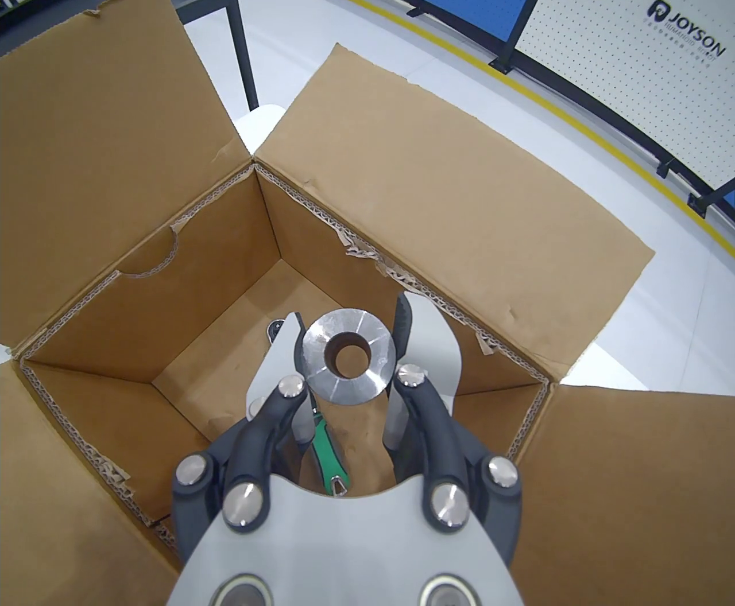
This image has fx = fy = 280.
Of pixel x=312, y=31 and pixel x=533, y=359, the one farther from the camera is pixel x=312, y=31.
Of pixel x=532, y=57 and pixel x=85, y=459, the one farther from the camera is pixel x=532, y=57.
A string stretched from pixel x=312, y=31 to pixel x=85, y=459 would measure two hundred forty-three centimetres.
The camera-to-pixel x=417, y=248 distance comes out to twenty-one centimetres.
